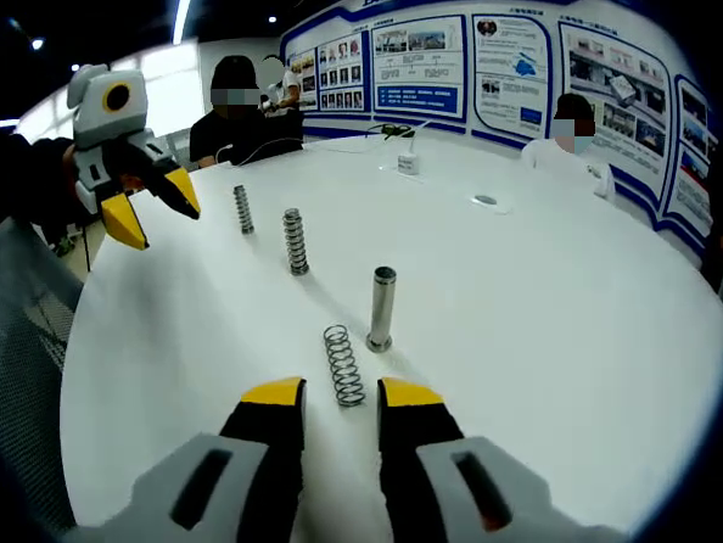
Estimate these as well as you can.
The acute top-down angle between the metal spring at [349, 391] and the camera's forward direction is 15 degrees.
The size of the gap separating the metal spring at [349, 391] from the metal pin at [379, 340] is 1.0 cm.
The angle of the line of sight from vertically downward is 53 degrees.
